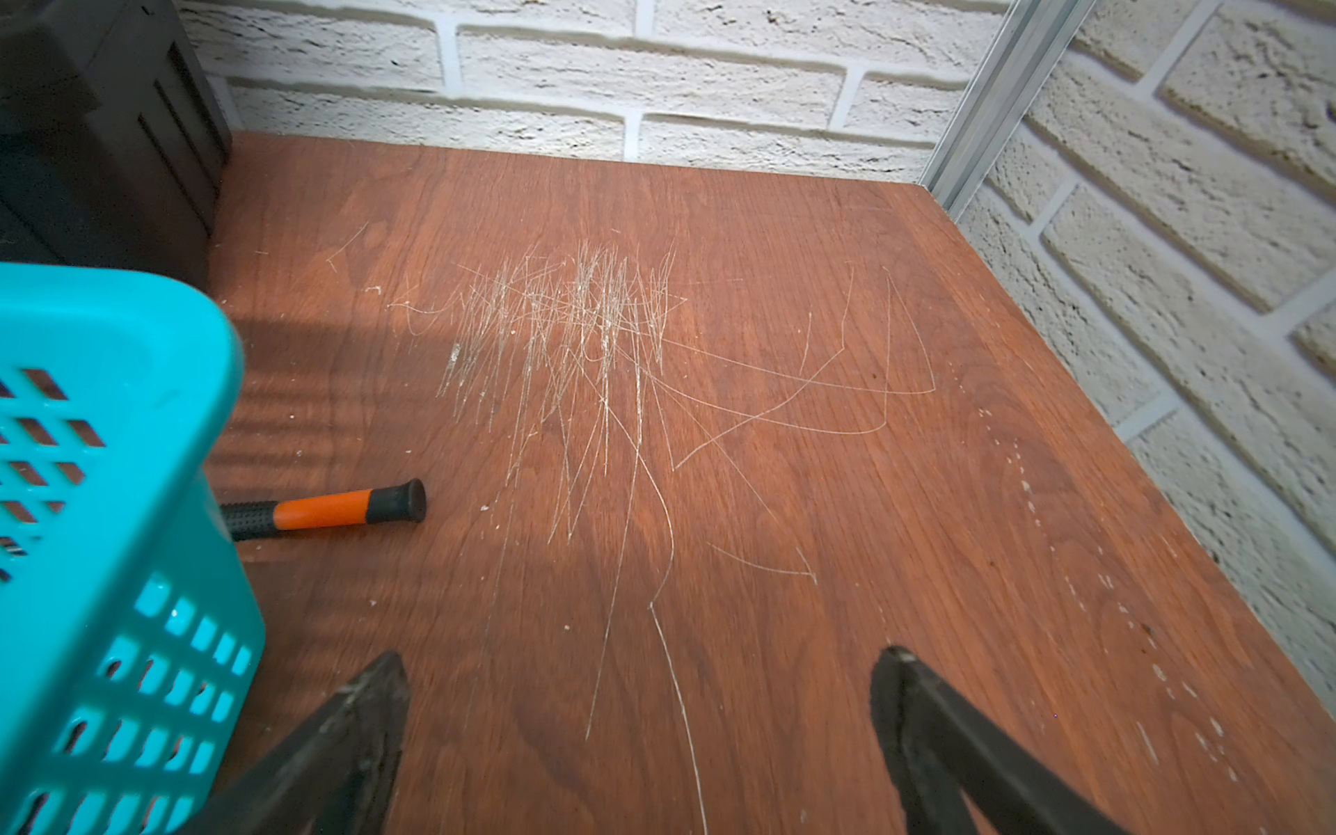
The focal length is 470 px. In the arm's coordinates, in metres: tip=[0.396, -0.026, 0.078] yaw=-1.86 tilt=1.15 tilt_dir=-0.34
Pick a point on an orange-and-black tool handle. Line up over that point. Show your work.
Orange-and-black tool handle: pixel (325, 509)
Going straight down, the gripper lands at: (630, 730)
Error right in the picture ~ -0.111 m
Error up in the picture ~ 0.059 m
Picture right, in the arm's axes = (cos(yaw), sin(yaw)) = (cos(-1.86), sin(-1.86)) = (-0.285, -0.958)
Picture up, in the arm's axes = (-sin(yaw), cos(yaw)) = (0.958, -0.285)
Move = error right * picture right + error up * picture up = -0.111 * (-0.285, -0.958) + 0.059 * (0.958, -0.285) = (0.088, 0.090) m
New position = tip + move = (0.396, -0.026) + (0.088, 0.090) = (0.484, 0.064) m
Distance to move = sqrt(0.088**2 + 0.090**2) = 0.126 m
Lined up to begin with (within 0.02 m)? 0.126 >= 0.02, so no
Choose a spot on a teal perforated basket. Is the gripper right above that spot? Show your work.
Teal perforated basket: pixel (109, 434)
Going straight down, the gripper lands at: (630, 730)
Error right in the picture ~ -0.110 m
Error up in the picture ~ 0.034 m
Picture right, in the arm's axes = (cos(yaw), sin(yaw)) = (cos(-1.86), sin(-1.86)) = (-0.285, -0.958)
Picture up, in the arm's axes = (-sin(yaw), cos(yaw)) = (0.958, -0.285)
Move = error right * picture right + error up * picture up = -0.110 * (-0.285, -0.958) + 0.034 * (0.958, -0.285) = (0.064, 0.096) m
New position = tip + move = (0.396, -0.026) + (0.064, 0.096) = (0.460, 0.070) m
Distance to move = sqrt(0.064**2 + 0.096**2) = 0.115 m
Lined up (within 0.02 m)? 0.115 >= 0.02, so no
